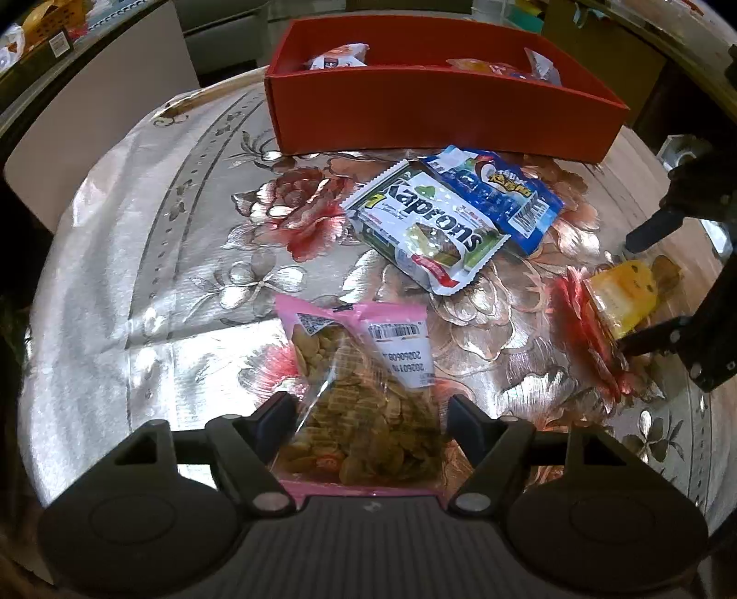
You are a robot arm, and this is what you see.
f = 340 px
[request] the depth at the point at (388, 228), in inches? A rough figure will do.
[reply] approximately 7 in
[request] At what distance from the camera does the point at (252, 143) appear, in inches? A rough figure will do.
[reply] approximately 10 in
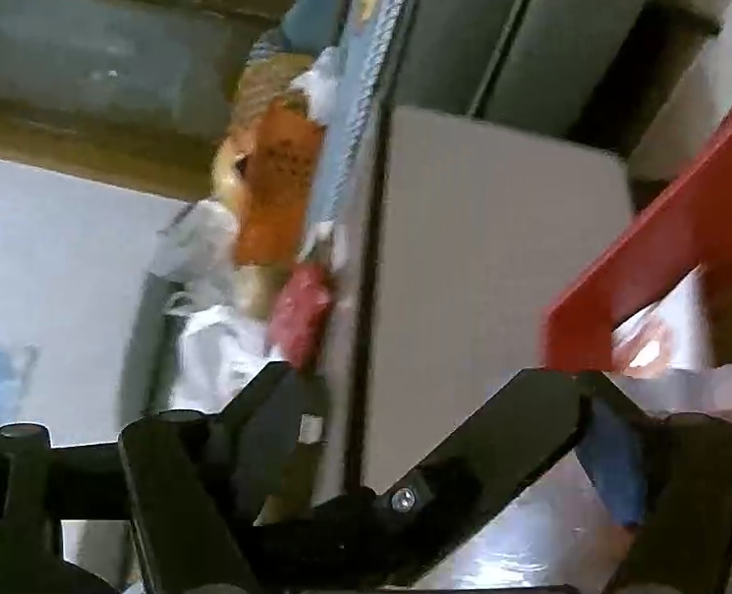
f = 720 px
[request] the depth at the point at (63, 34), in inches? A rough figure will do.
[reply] approximately 89 in
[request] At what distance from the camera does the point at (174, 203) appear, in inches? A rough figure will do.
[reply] approximately 103 in
